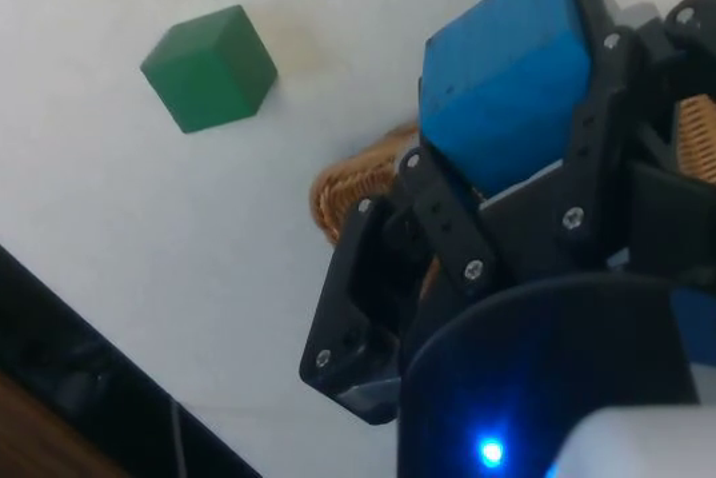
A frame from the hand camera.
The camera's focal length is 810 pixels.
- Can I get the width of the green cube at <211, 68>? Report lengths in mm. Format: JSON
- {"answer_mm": 69}
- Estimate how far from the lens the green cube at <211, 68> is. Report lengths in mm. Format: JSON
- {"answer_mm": 447}
